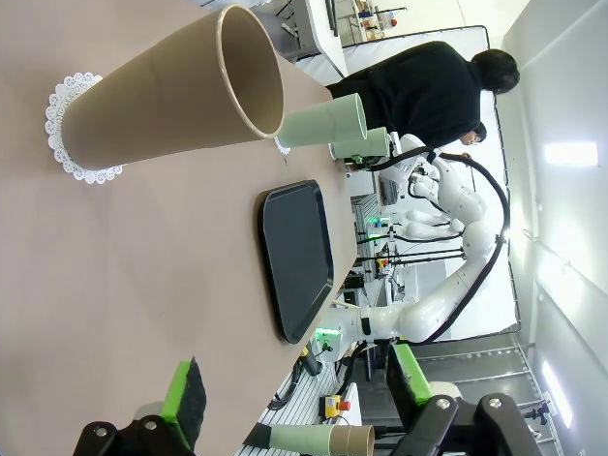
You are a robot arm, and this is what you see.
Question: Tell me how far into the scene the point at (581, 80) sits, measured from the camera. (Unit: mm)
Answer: It's about 2008 mm away.

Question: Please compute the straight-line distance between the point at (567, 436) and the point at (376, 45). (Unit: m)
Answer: They're about 4.188 m apart.

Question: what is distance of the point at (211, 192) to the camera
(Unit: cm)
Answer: Close to 41.9 cm.

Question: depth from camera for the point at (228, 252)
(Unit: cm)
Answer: Depth: 44.2 cm.

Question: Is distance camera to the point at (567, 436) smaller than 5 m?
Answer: yes

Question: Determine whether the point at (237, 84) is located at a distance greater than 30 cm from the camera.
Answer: no

